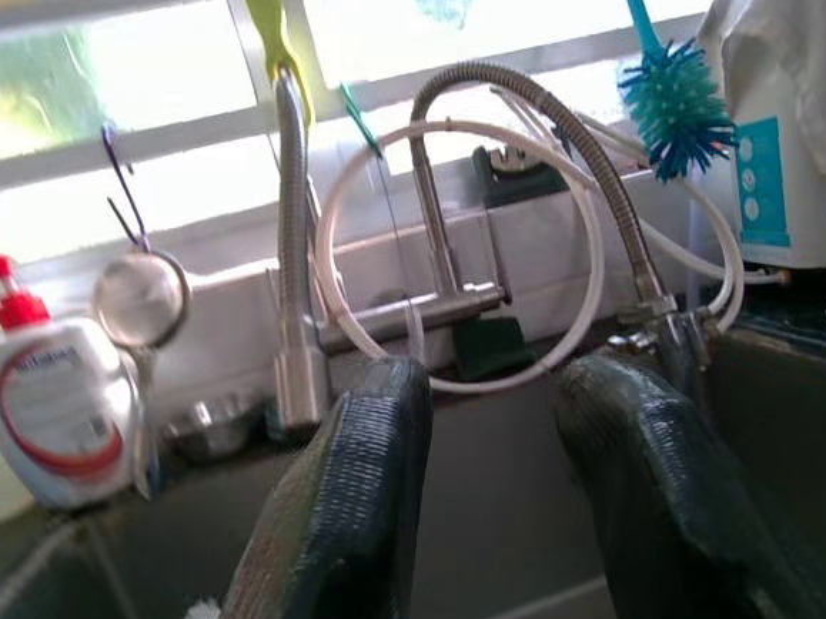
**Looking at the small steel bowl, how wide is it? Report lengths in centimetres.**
~7.0 centimetres

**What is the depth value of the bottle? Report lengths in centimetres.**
~40.6 centimetres

